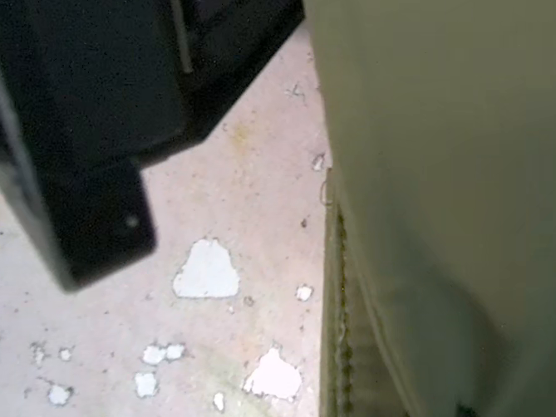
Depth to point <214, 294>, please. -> 18.8 centimetres.
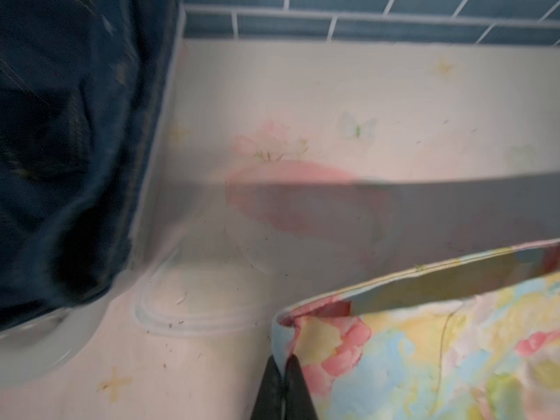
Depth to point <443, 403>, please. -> 16.4 centimetres.
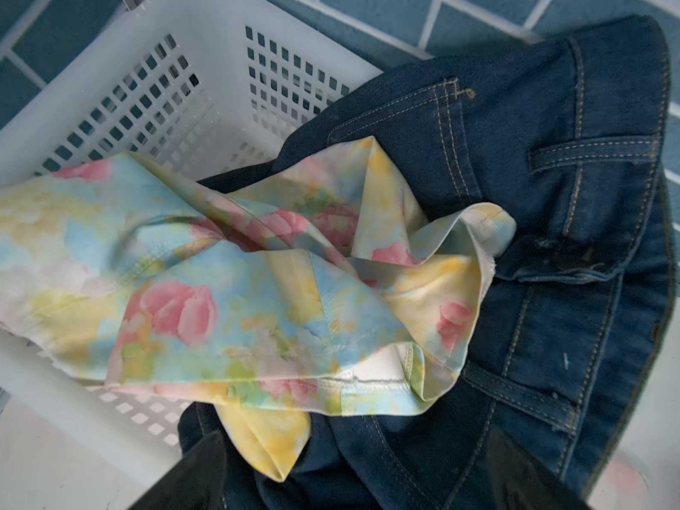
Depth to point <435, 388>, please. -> 18.0 centimetres.
